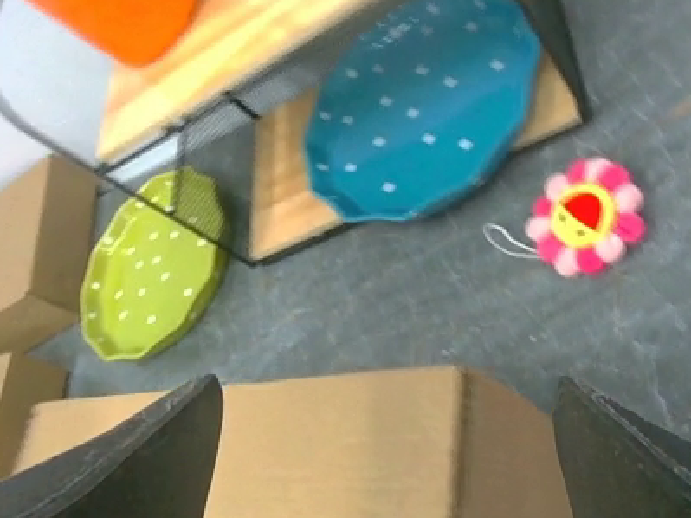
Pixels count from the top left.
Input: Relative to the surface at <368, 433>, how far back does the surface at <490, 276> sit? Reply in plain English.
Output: About 210 mm.
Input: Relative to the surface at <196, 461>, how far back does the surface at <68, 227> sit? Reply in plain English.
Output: About 634 mm.
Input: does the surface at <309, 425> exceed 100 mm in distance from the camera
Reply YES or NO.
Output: YES.
